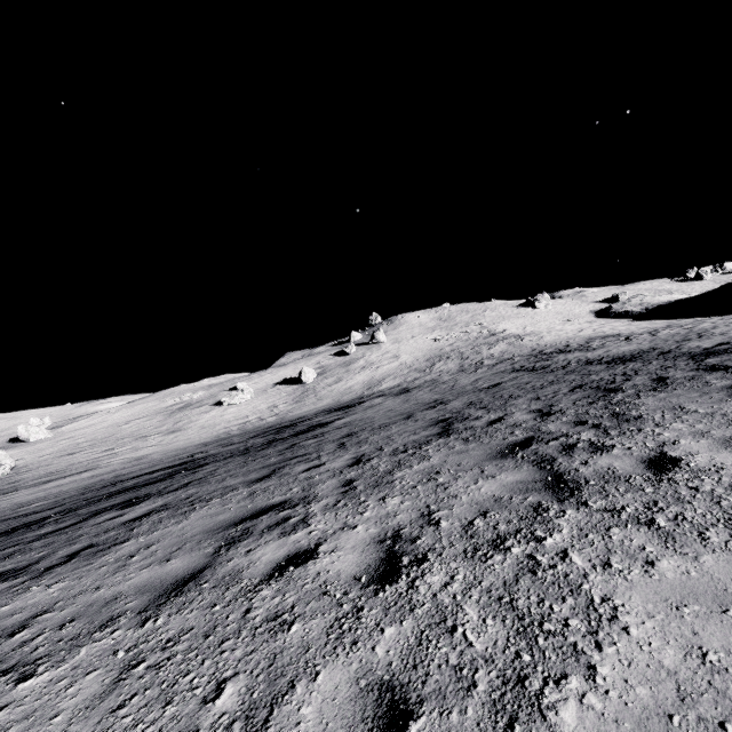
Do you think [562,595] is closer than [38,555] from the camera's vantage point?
Yes

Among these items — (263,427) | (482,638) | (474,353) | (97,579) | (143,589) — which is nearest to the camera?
(482,638)

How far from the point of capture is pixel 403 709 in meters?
1.88

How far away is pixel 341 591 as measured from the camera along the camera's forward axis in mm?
2992

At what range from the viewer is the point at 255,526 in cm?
485

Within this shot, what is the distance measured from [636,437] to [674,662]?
3887 mm

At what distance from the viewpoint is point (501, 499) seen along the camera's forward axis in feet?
13.3

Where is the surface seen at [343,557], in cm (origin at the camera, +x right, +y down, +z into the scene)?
(-22, 185, 354)

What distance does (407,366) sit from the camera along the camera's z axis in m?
43.4

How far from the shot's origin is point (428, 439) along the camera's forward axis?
7891mm

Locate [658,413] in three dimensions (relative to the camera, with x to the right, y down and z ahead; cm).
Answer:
(468, 76, 586)

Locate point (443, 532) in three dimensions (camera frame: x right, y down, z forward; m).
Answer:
(0.77, 1.65, 3.63)

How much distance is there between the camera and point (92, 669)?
267 centimetres

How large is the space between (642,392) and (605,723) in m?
7.63

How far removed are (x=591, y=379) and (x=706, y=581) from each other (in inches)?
394

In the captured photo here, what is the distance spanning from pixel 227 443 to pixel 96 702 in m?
19.7

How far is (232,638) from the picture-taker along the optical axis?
2.69 metres

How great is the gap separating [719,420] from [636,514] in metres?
3.10

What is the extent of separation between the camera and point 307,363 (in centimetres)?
5903

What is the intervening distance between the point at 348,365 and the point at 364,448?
1711 inches

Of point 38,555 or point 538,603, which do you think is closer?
point 538,603

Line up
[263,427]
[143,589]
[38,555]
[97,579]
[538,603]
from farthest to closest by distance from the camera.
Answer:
[263,427]
[38,555]
[97,579]
[143,589]
[538,603]

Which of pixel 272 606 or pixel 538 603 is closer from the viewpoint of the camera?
pixel 538 603
